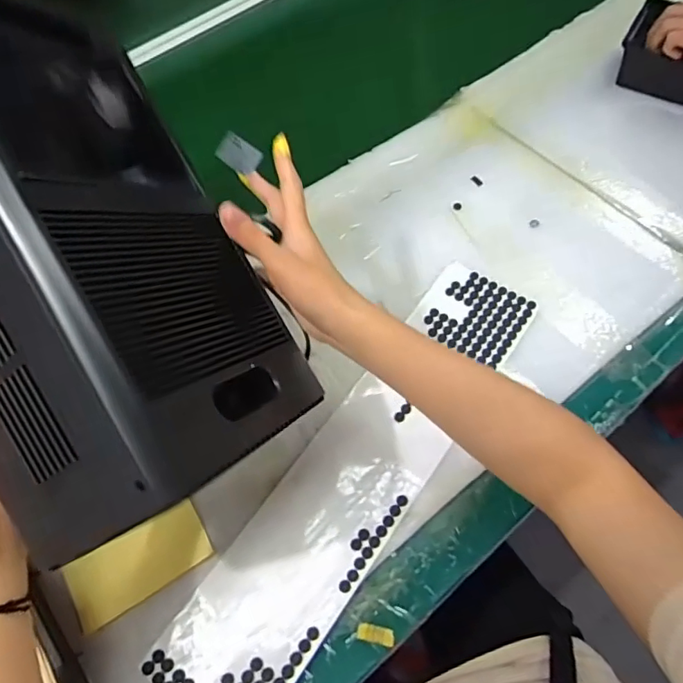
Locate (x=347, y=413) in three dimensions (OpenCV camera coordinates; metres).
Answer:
(0.006, 0.072, 0.532)

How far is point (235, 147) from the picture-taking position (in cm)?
46.9

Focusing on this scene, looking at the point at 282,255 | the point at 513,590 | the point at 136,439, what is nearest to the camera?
the point at 136,439

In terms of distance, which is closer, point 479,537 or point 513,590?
point 479,537

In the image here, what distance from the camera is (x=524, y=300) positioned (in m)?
0.57

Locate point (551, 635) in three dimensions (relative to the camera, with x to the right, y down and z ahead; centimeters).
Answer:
(22.0, 30.8, 56.4)

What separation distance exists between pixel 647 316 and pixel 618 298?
0.110ft

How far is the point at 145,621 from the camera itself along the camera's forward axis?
447 millimetres

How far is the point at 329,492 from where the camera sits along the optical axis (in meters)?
0.50

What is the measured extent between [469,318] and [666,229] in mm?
260

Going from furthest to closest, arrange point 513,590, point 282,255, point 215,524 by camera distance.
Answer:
point 513,590 → point 215,524 → point 282,255

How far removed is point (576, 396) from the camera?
0.53 meters

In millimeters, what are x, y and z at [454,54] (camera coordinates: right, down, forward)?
(286, -731, 1369)

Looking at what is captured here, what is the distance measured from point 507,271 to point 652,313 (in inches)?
6.01

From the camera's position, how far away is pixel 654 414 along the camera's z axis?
1.18 metres

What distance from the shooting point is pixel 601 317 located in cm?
56.4

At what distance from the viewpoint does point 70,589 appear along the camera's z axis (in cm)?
45.2

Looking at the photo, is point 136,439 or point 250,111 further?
point 250,111

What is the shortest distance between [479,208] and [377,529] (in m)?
0.39

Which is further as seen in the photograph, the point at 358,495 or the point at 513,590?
the point at 513,590

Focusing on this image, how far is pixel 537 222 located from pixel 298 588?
472 mm

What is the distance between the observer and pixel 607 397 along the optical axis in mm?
531

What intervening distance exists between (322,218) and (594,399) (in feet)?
1.18
